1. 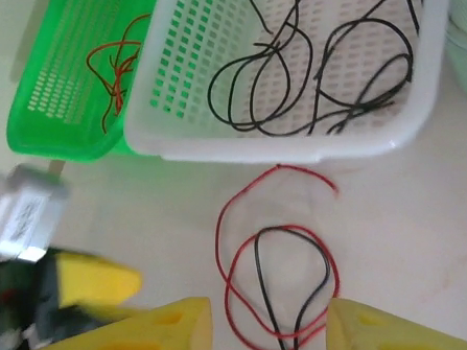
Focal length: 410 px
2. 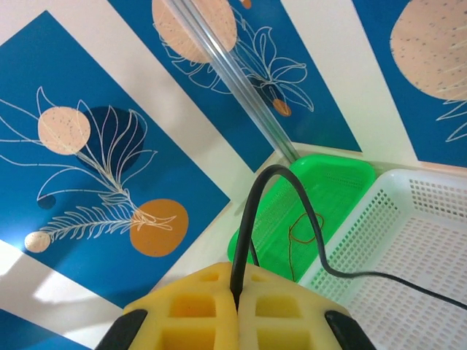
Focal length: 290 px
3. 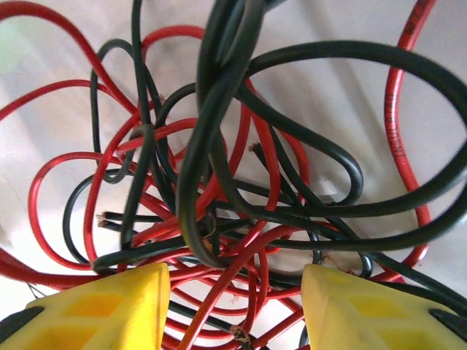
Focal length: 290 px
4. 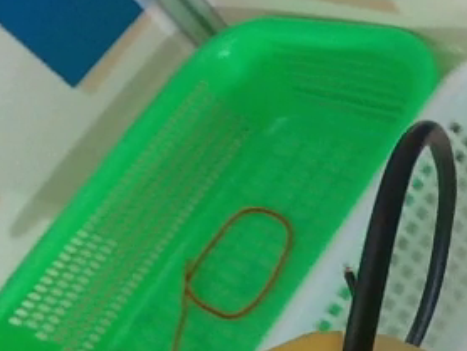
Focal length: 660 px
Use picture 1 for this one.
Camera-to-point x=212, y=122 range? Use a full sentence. The estimated depth of point x=212, y=122 from the camera is 41.8 cm.
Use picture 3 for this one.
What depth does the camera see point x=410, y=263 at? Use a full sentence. The estimated depth of point x=410, y=263 from the camera is 8.8 cm.
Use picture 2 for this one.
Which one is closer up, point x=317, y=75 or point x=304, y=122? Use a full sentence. Looking at point x=317, y=75 and point x=304, y=122, the camera sits closer to point x=317, y=75.
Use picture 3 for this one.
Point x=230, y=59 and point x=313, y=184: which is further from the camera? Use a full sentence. Given point x=230, y=59 and point x=313, y=184, the farther one from the lens is point x=313, y=184.
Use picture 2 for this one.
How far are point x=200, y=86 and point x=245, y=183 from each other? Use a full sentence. Measured point to point, point x=200, y=86 and point x=245, y=183 are 30.8 cm apart.
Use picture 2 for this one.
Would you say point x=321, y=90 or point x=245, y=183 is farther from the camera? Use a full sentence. As for point x=321, y=90 and point x=245, y=183, the farther away is point x=245, y=183.
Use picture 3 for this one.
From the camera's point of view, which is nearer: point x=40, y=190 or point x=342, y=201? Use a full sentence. When point x=40, y=190 and point x=342, y=201 are compared by distance to the camera, the closer is point x=342, y=201.
